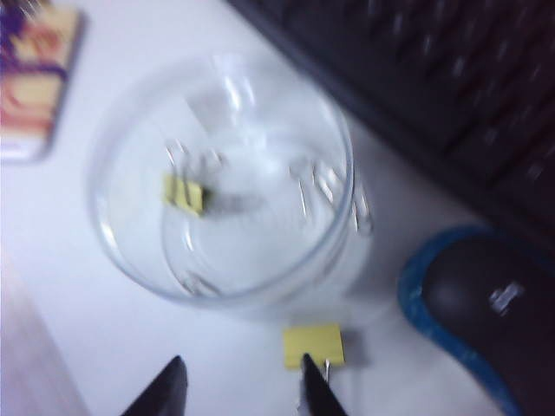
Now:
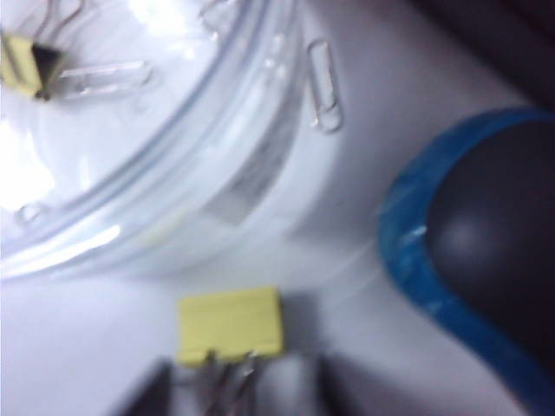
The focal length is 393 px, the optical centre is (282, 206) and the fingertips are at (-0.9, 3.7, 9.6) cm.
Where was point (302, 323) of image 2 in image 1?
[354, 348]
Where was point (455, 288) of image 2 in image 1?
[441, 322]
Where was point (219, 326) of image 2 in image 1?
[307, 347]
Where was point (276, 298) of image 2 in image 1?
[339, 331]
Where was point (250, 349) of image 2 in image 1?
[326, 360]
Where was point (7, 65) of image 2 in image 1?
[183, 196]
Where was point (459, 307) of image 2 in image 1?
[442, 331]
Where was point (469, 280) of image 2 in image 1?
[446, 317]
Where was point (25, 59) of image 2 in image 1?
[196, 195]
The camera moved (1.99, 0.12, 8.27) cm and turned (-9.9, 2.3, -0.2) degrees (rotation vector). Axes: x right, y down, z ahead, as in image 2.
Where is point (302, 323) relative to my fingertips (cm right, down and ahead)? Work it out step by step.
Match in image 1: (354, 348)
Lens distortion: small
Corrected for the turn = (354, 348) rotated by (9.9, -2.3, 0.2) degrees = (335, 275)
Disparity in y = 275 - 323 = -48 px
Pixels from centre = 275 - 206 = 69 px
Depth = (focal length * move down - pixels from centre * move ahead) / disparity = (393 * 0.12 - 69 * 8.27) / (-48) = (47.16 - 570.63) / (-48) = -523.47 / (-48) = 10.9 cm
Right of the camera = (x - centre x) * depth / focal length = (302 - 282) * 10.9 / 393 = 0.6 cm
Down from the camera = (y - centre y) * depth / focal length = (323 - 206) * 10.9 / 393 = 3.2 cm
Offset = (right, down, depth) - fingertips = (0.6, 3.2, 10.9) - (-0.9, 3.7, 9.6) = (1.5, -0.5, 1.3) cm
If I closed now, would that point be between the fingertips? maybe
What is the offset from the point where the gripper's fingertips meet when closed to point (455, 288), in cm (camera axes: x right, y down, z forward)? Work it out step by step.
Match in image 1: (441, 322)
Lens distortion: small
Corrected for the turn = (441, 322) rotated by (9.9, -2.3, 0.2) degrees = (418, 250)
Disparity in y = 250 - 288 = -38 px
Pixels from centre = 250 - 206 = 44 px
Depth = (focal length * move down - pixels from centre * move ahead) / disparity = (393 * 0.12 - 44 * 8.27) / (-38) = (47.16 - 363.88) / (-38) = -316.72 / (-38) = 8.3 cm
Right of the camera = (x - centre x) * depth / focal length = (455 - 282) * 8.3 / 393 = 3.7 cm
Down from the camera = (y - centre y) * depth / focal length = (288 - 206) * 8.3 / 393 = 1.7 cm
Offset = (right, down, depth) - fingertips = (3.7, 1.7, 8.3) - (-0.9, 3.7, 9.6) = (4.6, -2.0, -1.3) cm
If I closed now, would that point be between the fingertips? no
